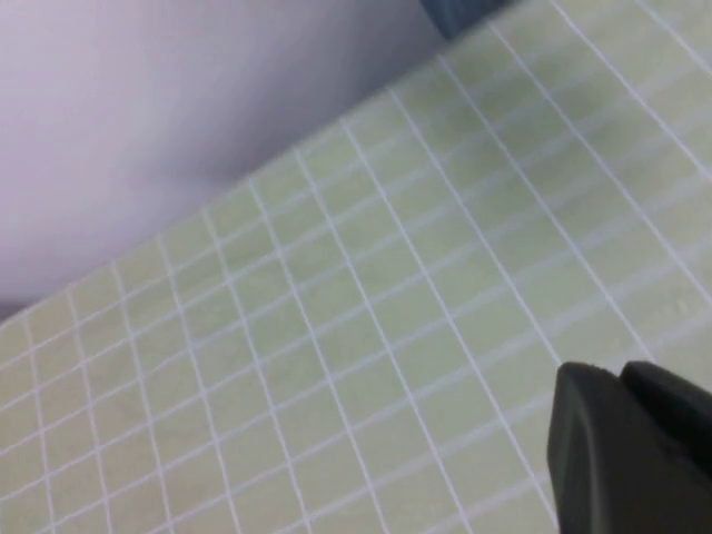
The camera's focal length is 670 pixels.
Input: Depth estimate for pixel (688,226), please.
Output: Approximately 43.0 cm.
Input: farther from camera: pixel (701,149) than pixel (365,148)?
Output: No.
Input: What's the distance from my viewpoint to pixel (207,238)?
Output: Approximately 58.5 cm.
Input: Calculate the distance from pixel (207,238) to pixel (701,149).
Output: Approximately 38.3 cm.
Input: Work out how far pixel (656,276) is from the camera's viewpoint.
Output: Approximately 42.5 cm.
Input: Pixel (547,204) — depth?
Output: Approximately 47.4 cm.
Input: Does pixel (358,391) sit beyond the 60 cm mark from the camera?
Output: No.
Input: Estimate, in the real 3D scene, the distance from pixel (358,391) to pixel (547,204).
Output: Approximately 18.6 cm.
